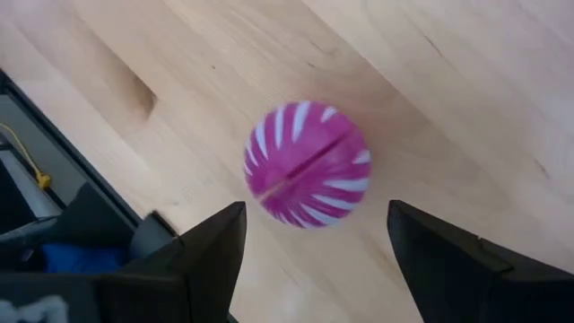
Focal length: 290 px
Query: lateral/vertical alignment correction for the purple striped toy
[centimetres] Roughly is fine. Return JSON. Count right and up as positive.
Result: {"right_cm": 0, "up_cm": 2}
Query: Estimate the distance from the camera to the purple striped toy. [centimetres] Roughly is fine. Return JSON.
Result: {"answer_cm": 11}
